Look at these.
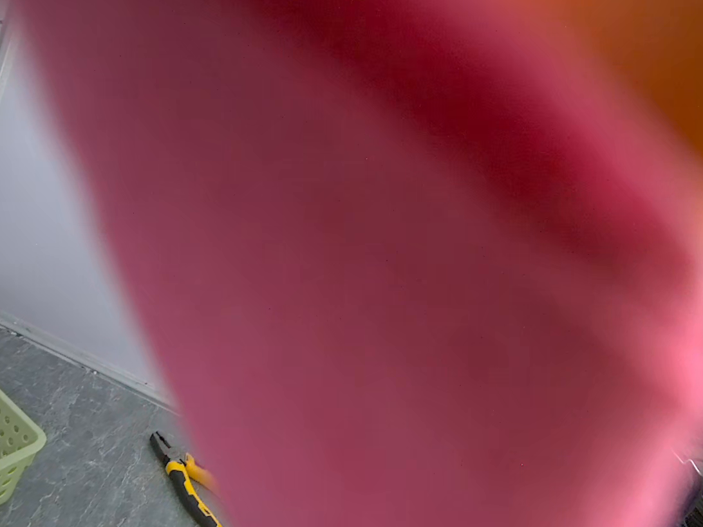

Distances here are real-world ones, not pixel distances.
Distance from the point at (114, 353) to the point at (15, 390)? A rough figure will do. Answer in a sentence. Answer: As the crow flies, the point at (15, 390) to the point at (114, 353) is 142mm.
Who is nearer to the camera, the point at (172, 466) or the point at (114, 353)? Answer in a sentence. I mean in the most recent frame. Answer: Looking at the point at (172, 466) and the point at (114, 353), the camera sits closer to the point at (172, 466).
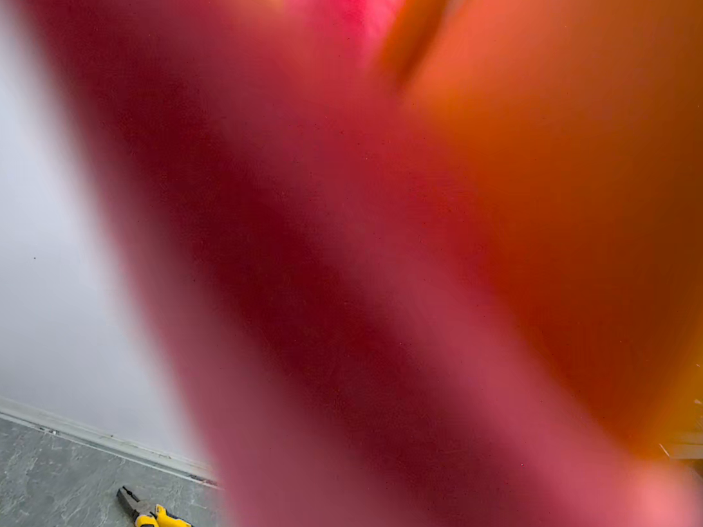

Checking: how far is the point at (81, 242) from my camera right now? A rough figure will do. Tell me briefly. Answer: The point at (81, 242) sits 716mm from the camera.
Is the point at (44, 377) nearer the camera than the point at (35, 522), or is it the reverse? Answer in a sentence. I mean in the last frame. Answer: Of the point at (44, 377) and the point at (35, 522), the lower depth value goes to the point at (35, 522).
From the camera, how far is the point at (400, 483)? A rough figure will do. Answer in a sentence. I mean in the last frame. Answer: The z-distance from the camera to the point at (400, 483) is 87mm.
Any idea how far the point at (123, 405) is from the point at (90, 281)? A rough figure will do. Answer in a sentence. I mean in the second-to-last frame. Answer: The point at (123, 405) and the point at (90, 281) sit about 194mm from each other.
